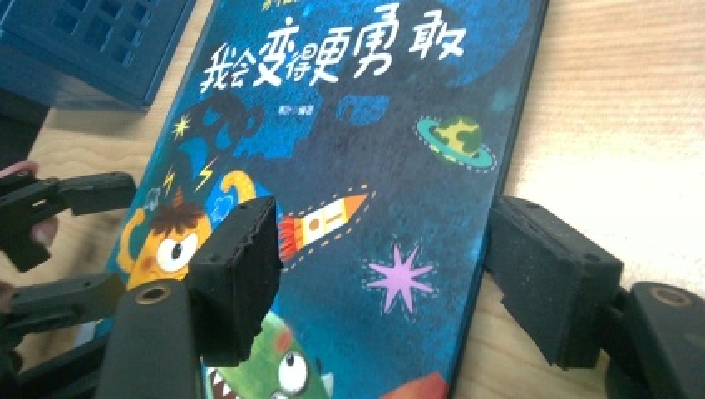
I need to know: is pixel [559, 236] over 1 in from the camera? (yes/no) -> yes
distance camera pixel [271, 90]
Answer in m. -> 0.192 m
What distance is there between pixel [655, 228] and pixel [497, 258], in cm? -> 4.2 cm
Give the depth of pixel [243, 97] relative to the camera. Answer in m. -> 0.203 m
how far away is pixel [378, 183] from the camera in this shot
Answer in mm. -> 125 mm
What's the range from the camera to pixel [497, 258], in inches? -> 3.5 in
